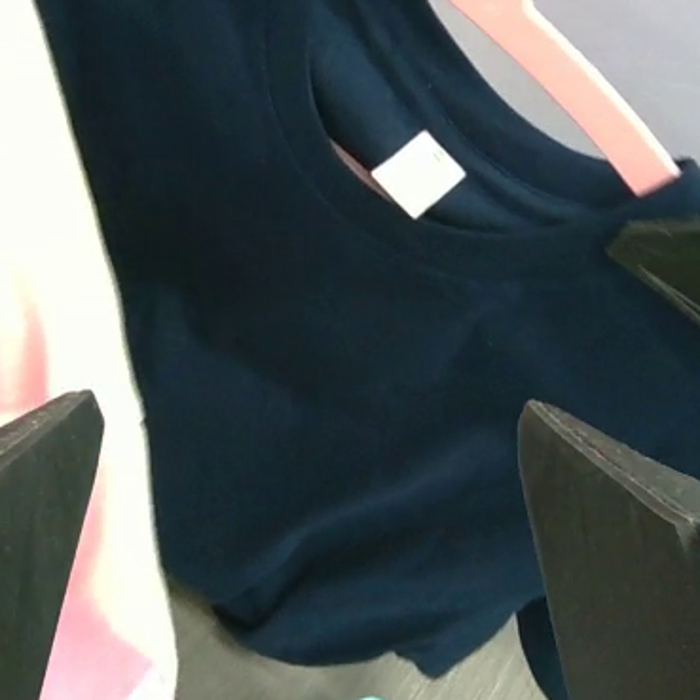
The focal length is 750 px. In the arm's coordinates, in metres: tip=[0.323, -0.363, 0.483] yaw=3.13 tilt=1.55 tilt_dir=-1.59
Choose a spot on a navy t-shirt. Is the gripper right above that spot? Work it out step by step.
Navy t-shirt: at (342, 355)
Where the gripper would land: (169, 672)
Error right in the picture: about 0.060 m
Error up in the picture: about 0.139 m
Picture right, in the arm's axes = (cos(yaw), sin(yaw)) = (cos(3.13), sin(3.13)) = (-1.000, 0.012)
Picture up, in the arm's axes = (-sin(yaw), cos(yaw)) = (-0.012, -1.000)
Move = error right * picture right + error up * picture up = 0.060 * (-1.000, 0.012) + 0.139 * (-0.012, -1.000) = (-0.062, -0.138) m
Target = tip + move = (0.323, -0.363) + (-0.062, -0.138) = (0.261, -0.501) m
Length of the move = sqrt((-0.062)^2 + (-0.138)^2) = 0.151 m
Lined up (within 0.02 m)? 0.151 >= 0.02, so no
